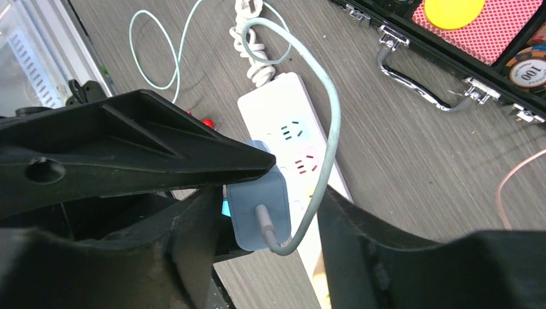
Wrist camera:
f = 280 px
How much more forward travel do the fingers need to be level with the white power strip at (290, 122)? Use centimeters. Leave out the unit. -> 14.5
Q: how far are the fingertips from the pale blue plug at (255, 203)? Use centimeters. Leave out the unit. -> 2.9
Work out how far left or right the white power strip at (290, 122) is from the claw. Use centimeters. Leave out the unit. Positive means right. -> 2.0
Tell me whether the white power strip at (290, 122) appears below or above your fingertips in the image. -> above
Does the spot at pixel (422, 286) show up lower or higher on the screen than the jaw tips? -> lower
